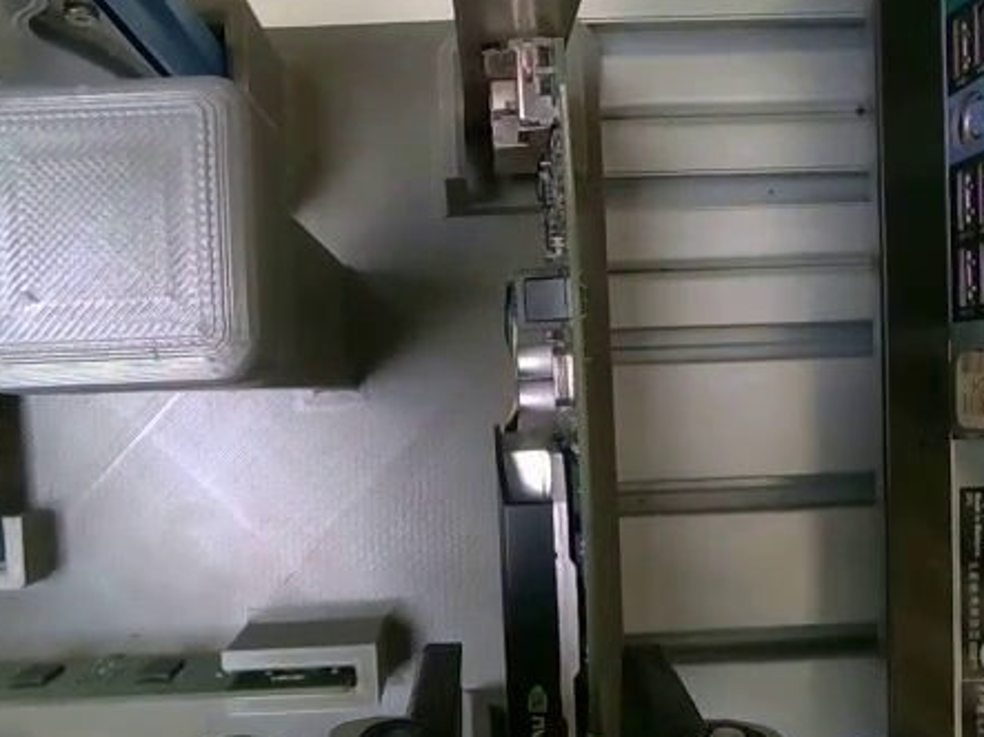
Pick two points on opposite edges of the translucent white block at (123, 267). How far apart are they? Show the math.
Real size ≈ 2.7 cm
Endpoints: (116, 85), (129, 387)
Apparent size = √((129 − 116)² + (387 − 85)²) = 302 px
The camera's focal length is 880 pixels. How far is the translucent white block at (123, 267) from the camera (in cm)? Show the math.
Depth = focal length × real size / apparent size = 880 × 2.7 / 302 = 7.9 cm
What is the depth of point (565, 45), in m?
0.140
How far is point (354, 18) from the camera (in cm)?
22.2
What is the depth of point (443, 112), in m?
0.219
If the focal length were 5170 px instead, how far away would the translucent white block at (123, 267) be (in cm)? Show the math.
Depth = focal length × real size / apparent size = 5170 × 2.7 / 302 = 46.2 cm
